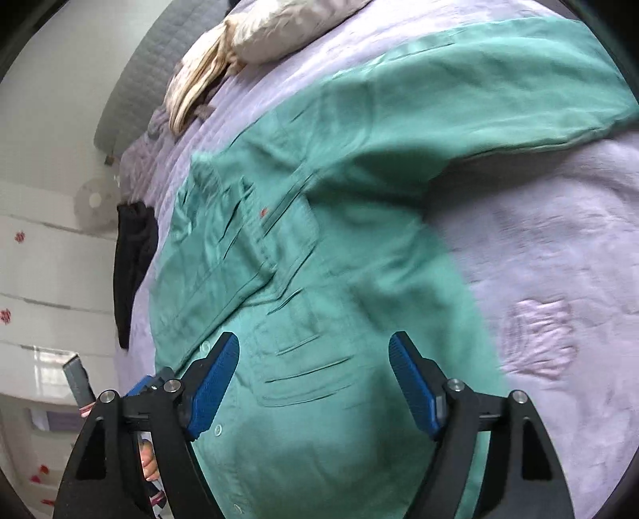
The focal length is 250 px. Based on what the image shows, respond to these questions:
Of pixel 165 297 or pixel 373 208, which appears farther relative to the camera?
pixel 165 297

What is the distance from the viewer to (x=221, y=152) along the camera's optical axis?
0.315m

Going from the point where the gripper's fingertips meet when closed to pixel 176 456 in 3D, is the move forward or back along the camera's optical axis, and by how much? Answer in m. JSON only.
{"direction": "back", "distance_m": 0.087}

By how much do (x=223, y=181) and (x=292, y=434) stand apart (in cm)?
31.8

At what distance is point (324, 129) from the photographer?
0.672 ft

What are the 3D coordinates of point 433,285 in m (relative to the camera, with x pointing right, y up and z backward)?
(0.071, -0.007, -0.138)

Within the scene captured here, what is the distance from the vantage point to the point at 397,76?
0.497 ft

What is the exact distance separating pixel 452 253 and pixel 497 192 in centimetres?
5.3

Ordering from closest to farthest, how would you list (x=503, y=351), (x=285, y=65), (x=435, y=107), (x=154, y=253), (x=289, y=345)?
(x=503, y=351)
(x=435, y=107)
(x=289, y=345)
(x=285, y=65)
(x=154, y=253)

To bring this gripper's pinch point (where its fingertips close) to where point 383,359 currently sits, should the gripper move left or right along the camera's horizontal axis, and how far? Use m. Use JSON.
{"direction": "right", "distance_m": 0.043}

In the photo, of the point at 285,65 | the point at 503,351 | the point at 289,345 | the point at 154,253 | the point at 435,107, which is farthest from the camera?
the point at 154,253

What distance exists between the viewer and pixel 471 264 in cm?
12.5

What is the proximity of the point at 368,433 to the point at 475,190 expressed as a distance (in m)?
0.176

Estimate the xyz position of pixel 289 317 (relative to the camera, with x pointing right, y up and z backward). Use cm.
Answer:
(-2.3, -3.7, -21.3)

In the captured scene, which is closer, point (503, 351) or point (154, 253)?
point (503, 351)

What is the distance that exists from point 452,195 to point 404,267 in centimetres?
5.9

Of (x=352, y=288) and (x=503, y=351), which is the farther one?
(x=352, y=288)

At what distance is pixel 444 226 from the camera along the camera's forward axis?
14.0 cm

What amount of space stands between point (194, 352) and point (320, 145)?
30.9 centimetres

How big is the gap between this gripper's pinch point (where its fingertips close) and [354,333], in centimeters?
4.8

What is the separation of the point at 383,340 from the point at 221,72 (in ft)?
2.577

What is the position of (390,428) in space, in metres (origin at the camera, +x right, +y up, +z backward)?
(0.048, -0.099, -0.131)

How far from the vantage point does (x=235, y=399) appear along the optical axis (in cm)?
23.9

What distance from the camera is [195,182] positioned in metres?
0.362

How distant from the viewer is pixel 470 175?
0.133 meters

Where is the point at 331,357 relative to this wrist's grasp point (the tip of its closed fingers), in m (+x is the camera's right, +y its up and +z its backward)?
(0.011, -0.026, -0.048)

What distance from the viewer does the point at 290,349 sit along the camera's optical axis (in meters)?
0.204
